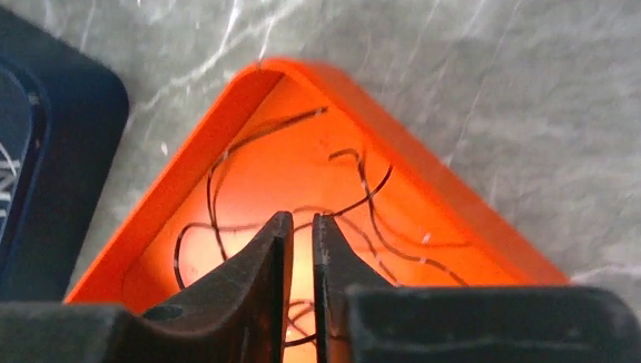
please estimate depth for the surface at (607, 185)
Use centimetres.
Roughly 19.8 cm.

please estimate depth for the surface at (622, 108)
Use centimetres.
Roughly 19.0 cm.

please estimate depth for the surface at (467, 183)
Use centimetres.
Roughly 21.3 cm.

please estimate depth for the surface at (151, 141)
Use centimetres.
Roughly 25.2 cm.

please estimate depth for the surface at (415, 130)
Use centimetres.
Roughly 21.4 cm.

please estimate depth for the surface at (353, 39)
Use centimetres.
Roughly 21.3 cm.

